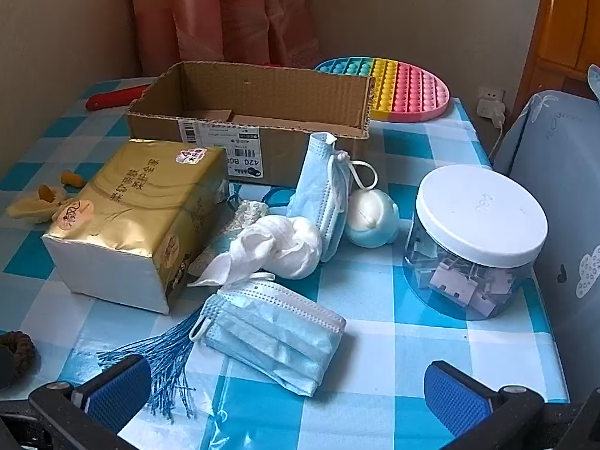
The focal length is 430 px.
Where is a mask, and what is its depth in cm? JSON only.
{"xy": [261, 324], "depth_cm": 24.7}
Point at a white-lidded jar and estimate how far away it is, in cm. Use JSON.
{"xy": [479, 230], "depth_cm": 25.3}
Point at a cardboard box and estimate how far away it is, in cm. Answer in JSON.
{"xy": [261, 112], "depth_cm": 46.9}
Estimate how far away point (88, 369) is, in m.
0.26
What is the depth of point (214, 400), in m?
0.24
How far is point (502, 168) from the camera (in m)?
1.08
